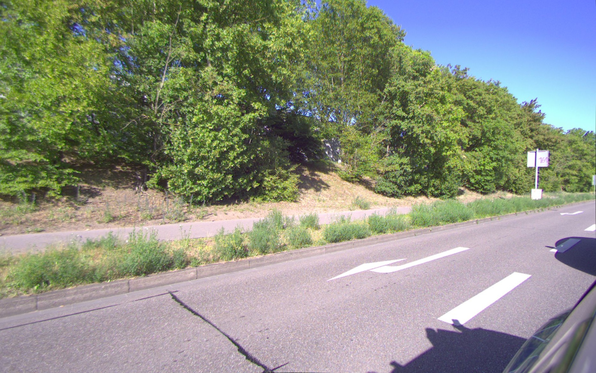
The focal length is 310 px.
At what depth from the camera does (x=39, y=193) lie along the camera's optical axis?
8.54 m

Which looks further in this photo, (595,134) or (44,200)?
(595,134)

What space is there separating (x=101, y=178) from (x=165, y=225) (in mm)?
3621

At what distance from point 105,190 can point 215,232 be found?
4502 millimetres

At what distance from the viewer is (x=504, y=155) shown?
26.5 metres

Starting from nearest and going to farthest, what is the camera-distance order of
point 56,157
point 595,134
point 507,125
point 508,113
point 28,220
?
point 28,220 < point 56,157 < point 507,125 < point 508,113 < point 595,134

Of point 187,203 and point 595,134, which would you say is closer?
point 187,203

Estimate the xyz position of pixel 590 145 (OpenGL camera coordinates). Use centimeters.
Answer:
(5431, 665, -5638)

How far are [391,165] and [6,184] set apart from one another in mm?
16253

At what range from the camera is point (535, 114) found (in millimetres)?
37538

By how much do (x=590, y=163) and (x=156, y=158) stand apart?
73888 mm

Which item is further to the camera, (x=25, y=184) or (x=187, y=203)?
(x=187, y=203)

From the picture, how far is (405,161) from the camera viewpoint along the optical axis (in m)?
17.6

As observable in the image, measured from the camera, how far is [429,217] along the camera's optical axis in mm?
10140

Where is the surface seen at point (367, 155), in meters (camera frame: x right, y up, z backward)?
(5.12, 1.85, -21.34)

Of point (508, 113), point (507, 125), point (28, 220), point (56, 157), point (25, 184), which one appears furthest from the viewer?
point (508, 113)

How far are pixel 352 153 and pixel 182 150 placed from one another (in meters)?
11.1

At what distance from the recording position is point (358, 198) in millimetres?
15538

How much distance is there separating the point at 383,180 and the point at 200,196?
11.5 metres

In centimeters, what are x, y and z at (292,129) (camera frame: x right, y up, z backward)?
(-9, 277, -1672)

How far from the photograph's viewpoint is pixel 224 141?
33.6 ft

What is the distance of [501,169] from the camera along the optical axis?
27.5 m

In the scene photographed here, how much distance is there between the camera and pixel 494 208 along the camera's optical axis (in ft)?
47.4
